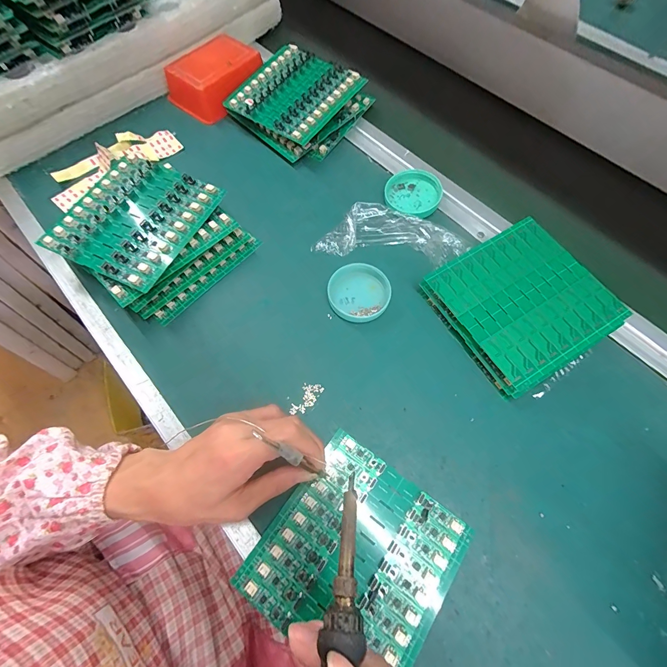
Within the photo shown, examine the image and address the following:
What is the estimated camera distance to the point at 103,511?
23.1 cm

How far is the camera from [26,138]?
0.409m

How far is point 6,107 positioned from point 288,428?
0.496 metres

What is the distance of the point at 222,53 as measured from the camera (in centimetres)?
44.7

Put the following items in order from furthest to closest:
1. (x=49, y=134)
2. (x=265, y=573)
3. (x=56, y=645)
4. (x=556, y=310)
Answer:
(x=49, y=134) > (x=556, y=310) > (x=265, y=573) > (x=56, y=645)

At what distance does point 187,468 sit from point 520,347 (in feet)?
0.957

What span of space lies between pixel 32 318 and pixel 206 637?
92.4 centimetres

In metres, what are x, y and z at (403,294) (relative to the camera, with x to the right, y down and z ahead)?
(0.075, -0.042, 0.354)

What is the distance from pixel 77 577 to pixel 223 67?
58.1cm

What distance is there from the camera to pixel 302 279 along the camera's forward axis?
0.361 m

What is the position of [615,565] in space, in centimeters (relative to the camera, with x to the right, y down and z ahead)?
(22.0, 18.1, 25.8)

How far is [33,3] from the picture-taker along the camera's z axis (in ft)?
1.184

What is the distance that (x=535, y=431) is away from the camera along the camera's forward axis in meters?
0.298

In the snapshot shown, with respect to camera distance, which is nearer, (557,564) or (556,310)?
(557,564)

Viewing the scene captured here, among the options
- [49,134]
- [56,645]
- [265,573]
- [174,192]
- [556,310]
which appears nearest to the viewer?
[56,645]

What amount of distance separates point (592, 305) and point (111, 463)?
1.421 feet

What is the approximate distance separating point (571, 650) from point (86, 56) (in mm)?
752

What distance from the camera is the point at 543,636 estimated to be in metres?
0.242

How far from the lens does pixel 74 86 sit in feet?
1.324

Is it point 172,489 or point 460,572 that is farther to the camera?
point 460,572

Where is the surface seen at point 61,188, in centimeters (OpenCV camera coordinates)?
(-33.8, -18.0, 40.9)

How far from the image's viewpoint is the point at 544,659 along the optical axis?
236mm

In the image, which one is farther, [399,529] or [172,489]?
[399,529]
